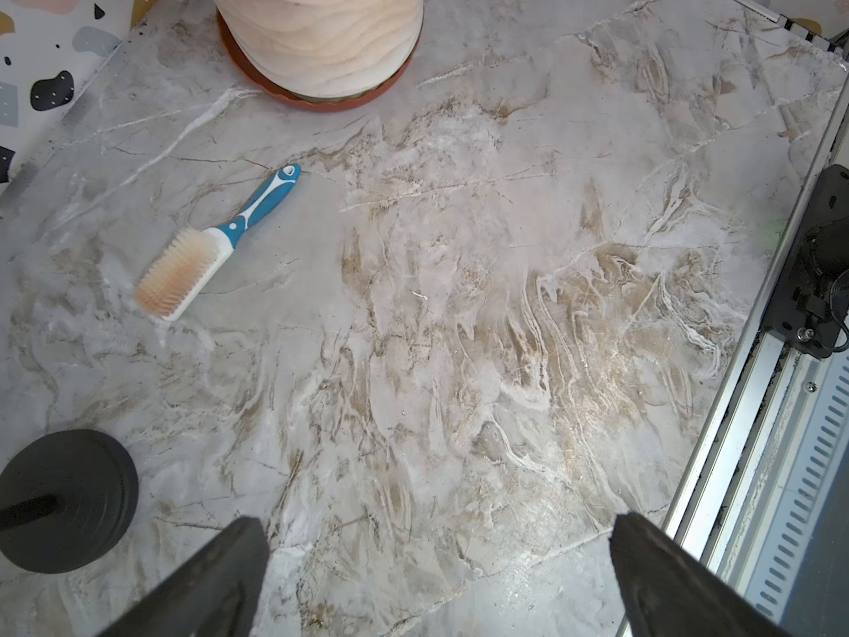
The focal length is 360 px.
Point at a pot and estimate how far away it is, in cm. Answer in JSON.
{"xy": [323, 44], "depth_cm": 31.9}
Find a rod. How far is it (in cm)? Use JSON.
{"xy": [23, 514], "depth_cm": 28.0}
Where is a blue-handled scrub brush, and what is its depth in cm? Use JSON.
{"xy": [201, 259], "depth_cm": 32.9}
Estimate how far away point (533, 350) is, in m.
0.359
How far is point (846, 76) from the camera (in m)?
0.425
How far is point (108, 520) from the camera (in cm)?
30.6
